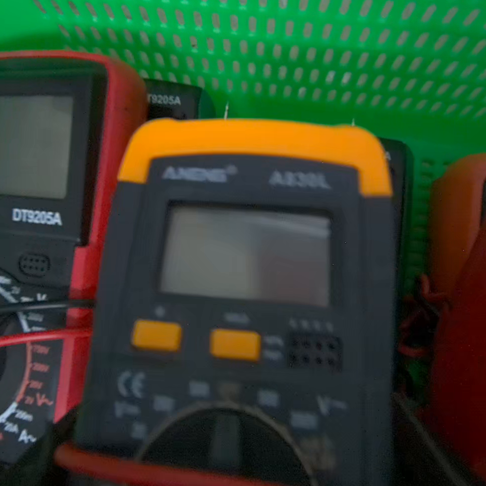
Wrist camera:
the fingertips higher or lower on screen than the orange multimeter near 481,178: Lower
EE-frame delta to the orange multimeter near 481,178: Right by 0.098 m, then up by 0.045 m, then forward by 0.071 m
